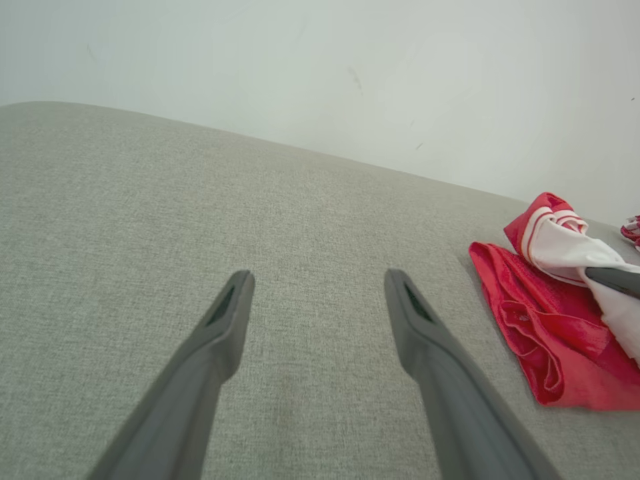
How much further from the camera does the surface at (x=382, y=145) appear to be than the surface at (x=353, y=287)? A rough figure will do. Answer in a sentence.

The surface at (x=382, y=145) is farther from the camera than the surface at (x=353, y=287) by 432 mm.

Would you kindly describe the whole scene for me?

A grey, fabric-like surface fills most of the view, with a plain pale wall behind it. Red and white cloth lies crumpled on the right, with a dark object partly visible beside it. Two grey gripper fingers reach in from the bottom edge.

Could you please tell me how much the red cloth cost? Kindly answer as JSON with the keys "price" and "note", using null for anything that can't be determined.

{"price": null, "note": "The price of the red cloth can't be determined from the photo."}

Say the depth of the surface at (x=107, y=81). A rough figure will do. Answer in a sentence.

Along the camera's viewing axis, the surface at (x=107, y=81) is 556 mm out.

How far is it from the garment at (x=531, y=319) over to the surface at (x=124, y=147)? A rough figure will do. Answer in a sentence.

The estimated distance from the surface at (x=124, y=147) to the garment at (x=531, y=319) is 382 mm.

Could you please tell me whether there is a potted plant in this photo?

No, there isn't one.

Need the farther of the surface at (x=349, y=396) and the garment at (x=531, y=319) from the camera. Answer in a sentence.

Comparing how far the surface at (x=349, y=396) and the garment at (x=531, y=319) are from the camera, the farther is the garment at (x=531, y=319).

